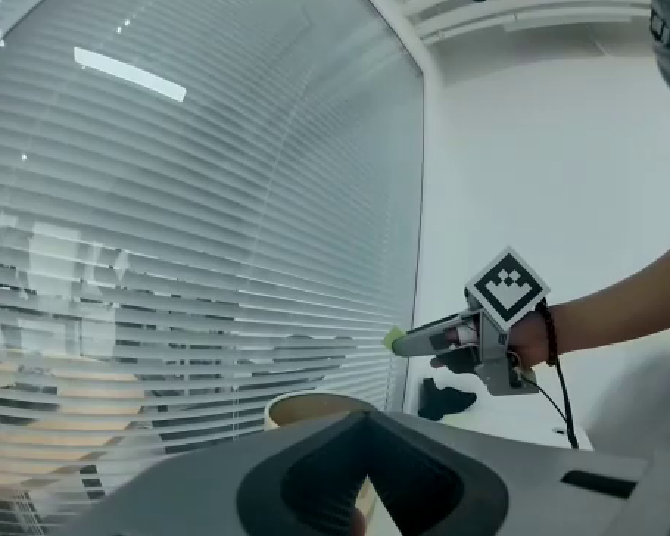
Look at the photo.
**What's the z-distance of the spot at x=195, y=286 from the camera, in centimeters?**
Roughly 31.0 centimeters.

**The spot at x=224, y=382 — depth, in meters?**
0.320 meters or so.

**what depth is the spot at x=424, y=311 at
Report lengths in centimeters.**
Around 75.5 centimeters.

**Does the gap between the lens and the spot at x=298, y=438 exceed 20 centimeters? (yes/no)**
no

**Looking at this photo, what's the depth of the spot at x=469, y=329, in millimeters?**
Maybe 213 millimeters.

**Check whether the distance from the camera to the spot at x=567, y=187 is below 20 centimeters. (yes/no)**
no

